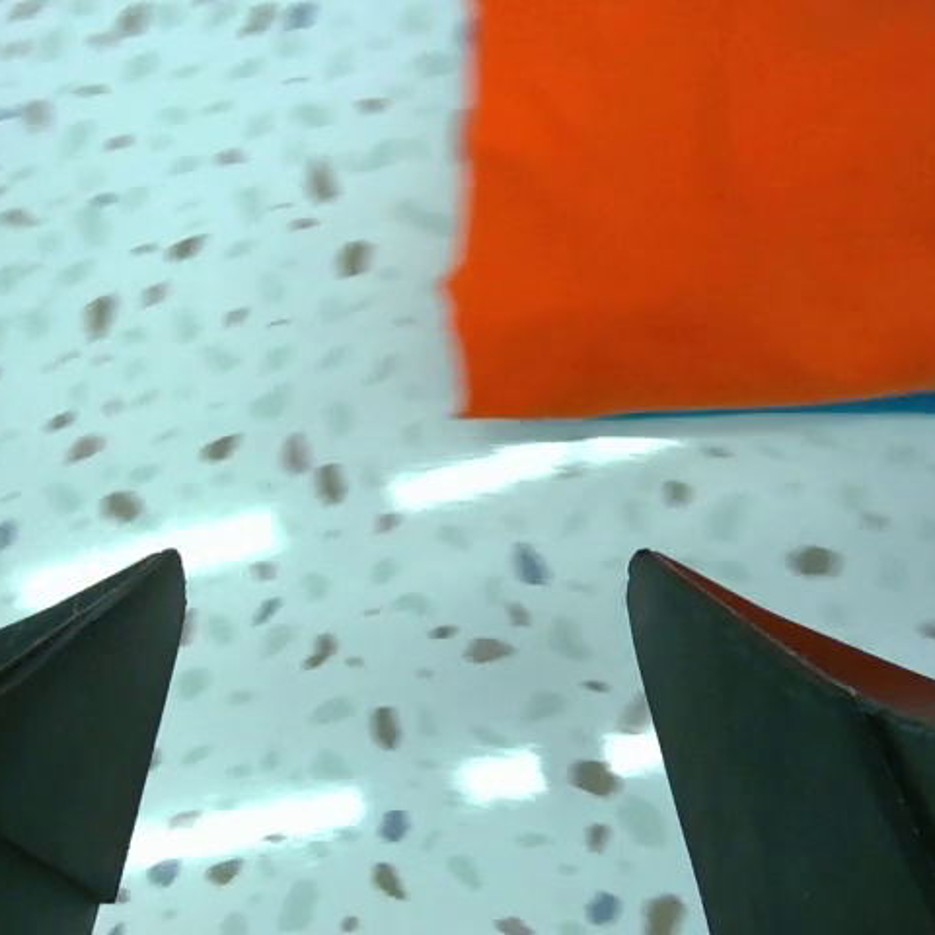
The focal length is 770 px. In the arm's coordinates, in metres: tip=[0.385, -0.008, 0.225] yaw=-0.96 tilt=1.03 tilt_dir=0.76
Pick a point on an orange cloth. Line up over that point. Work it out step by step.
Orange cloth: at (743, 203)
Where the gripper would land: (515, 580)
Offset right in the picture: about 0.093 m
Offset up in the picture: about 0.135 m
Picture right, in the arm's axes = (cos(yaw), sin(yaw)) = (cos(-0.96), sin(-0.96)) = (0.574, -0.819)
Picture up, in the arm's axes = (-sin(yaw), cos(yaw)) = (0.819, 0.574)
Move = offset right * picture right + offset up * picture up = 0.093 * (0.574, -0.819) + 0.135 * (0.819, 0.574) = (0.164, 0.001) m
Goal = tip + move = (0.385, -0.008) + (0.164, 0.001) = (0.549, -0.007) m
Distance to move = sqrt(0.164^2 + 0.001^2) = 0.164 m
Lined up before moving (within 0.02 m)? 0.164 >= 0.02, so no
